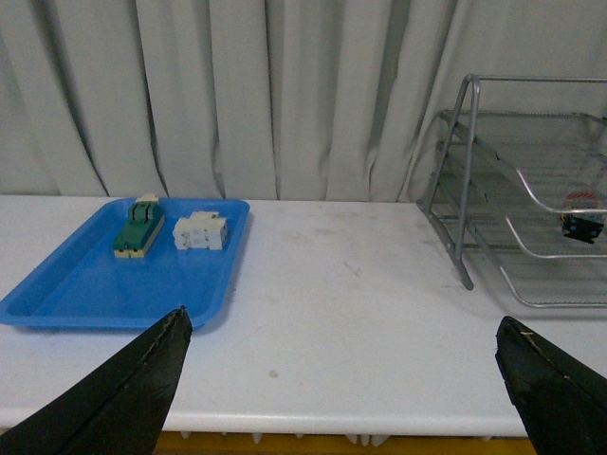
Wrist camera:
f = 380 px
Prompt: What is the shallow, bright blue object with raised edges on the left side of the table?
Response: A blue tray

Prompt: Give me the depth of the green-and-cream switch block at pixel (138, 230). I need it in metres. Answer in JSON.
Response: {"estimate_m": 0.585}

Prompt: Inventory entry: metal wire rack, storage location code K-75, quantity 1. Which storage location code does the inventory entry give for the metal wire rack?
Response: The storage location code is K-75.

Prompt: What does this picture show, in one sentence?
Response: A white table in front of a pale curtain holds a blue tray with two small block-like parts and a metal rack with a red and black item, with two dark gripper fingers in the foreground.

